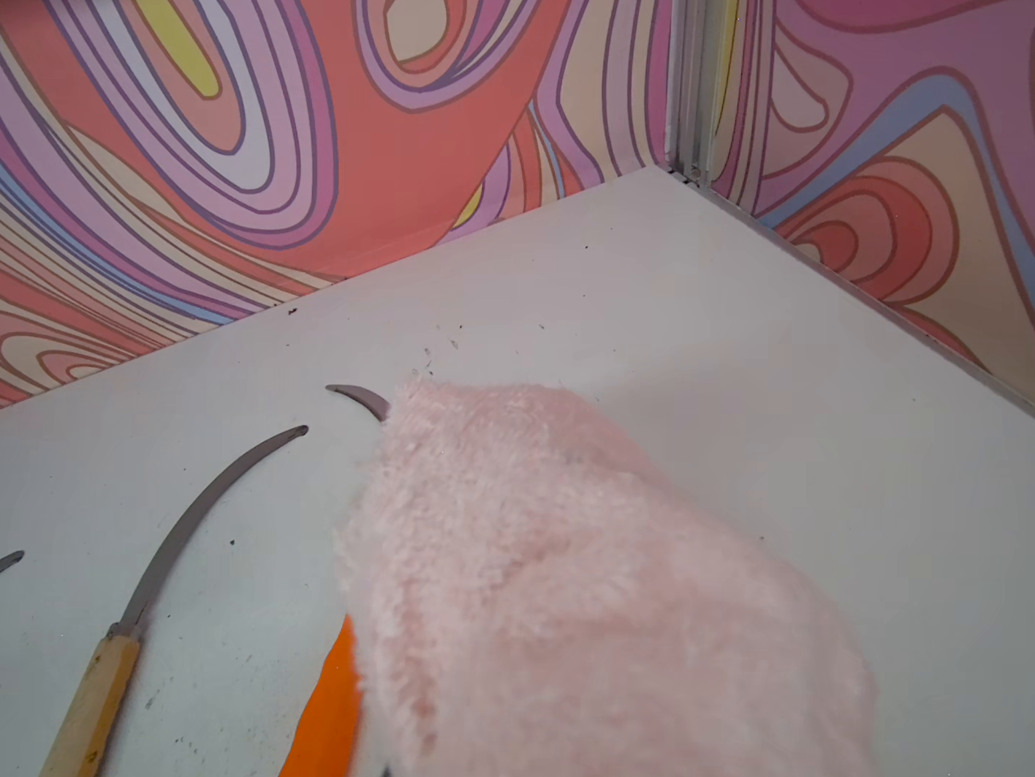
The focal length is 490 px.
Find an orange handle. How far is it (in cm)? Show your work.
Position in the image: (326, 728)
Opposite edges: (297, 730), (353, 750)
Size in the image = √((353 - 297)² + (750 - 730)²) = 59 px
True size ≈ 2.8 cm
Depth = focal length × true size / size in the image = 490 × 2.8 / 59 = 23.3 cm
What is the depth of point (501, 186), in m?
0.550
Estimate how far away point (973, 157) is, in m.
0.303
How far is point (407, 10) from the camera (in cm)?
43.6
